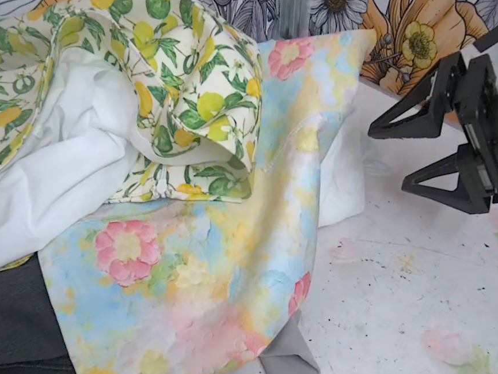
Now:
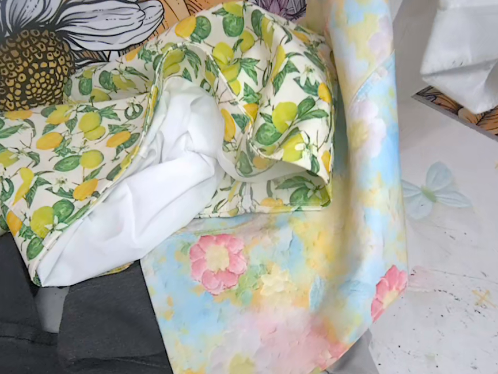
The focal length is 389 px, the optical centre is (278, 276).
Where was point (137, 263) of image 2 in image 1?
[35, 256]
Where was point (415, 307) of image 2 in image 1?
[344, 279]
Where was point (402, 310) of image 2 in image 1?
[331, 283]
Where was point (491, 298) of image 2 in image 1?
[416, 262]
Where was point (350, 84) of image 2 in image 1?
moved
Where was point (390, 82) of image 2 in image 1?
moved
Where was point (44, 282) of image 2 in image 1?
out of view
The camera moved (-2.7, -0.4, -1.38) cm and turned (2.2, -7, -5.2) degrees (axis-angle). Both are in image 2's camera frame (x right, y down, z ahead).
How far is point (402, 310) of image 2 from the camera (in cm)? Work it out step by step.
Same point in image 1: (331, 283)
Lens distortion: small
Corrected for the turn = (331, 283) rotated by (-2.2, 7, 5.2) degrees = (379, 305)
Shift in x = 379 - 402 = -23 px
Pixels from centre = 379 - 278 = 101 px
Depth = (focal length * move right - pixels from centre * move ahead) / shift = (389 * (-2.7) - 101 * (-1.38)) / (-23) = (-1050.3 - (-139.38)) / (-23) = -910.92 / (-23) = 39.6 cm
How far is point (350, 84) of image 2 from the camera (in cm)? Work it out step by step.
Same point in image 1: it moved, so can't triangulate
Depth ~ 26.1 cm
